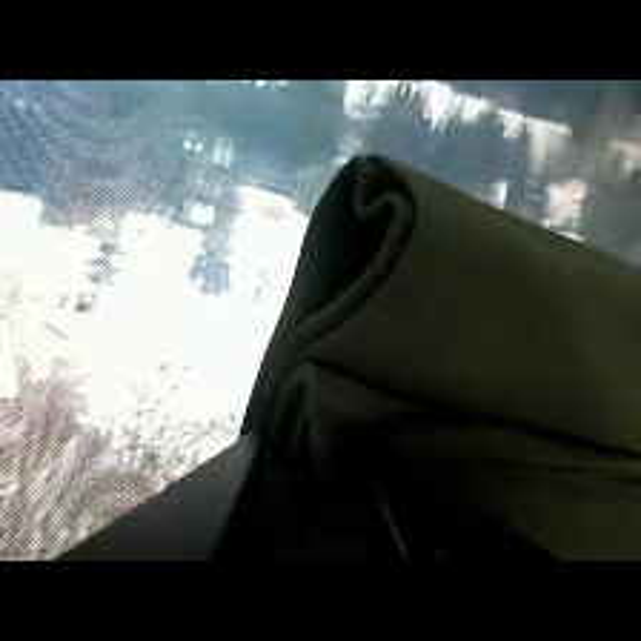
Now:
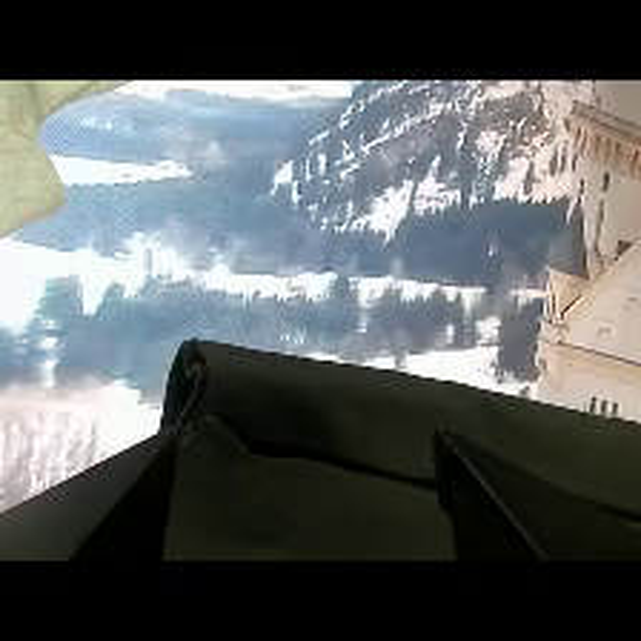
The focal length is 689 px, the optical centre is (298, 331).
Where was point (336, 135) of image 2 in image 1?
out of view
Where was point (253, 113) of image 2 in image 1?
out of view
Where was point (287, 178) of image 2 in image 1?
out of view
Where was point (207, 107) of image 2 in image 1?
out of view
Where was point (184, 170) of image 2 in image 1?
out of view
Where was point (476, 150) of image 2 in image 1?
out of view
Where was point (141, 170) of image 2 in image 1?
out of view
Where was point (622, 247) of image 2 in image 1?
out of view
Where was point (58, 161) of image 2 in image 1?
out of view
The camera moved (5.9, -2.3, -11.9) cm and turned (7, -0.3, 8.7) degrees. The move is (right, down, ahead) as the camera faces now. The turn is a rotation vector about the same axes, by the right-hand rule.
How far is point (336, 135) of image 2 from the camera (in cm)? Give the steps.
In image 1: out of view, so can't triangulate
Estimated depth ≈ 32.6 cm
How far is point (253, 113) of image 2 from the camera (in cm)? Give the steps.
In image 1: out of view, so can't triangulate
Estimated depth ≈ 31.2 cm
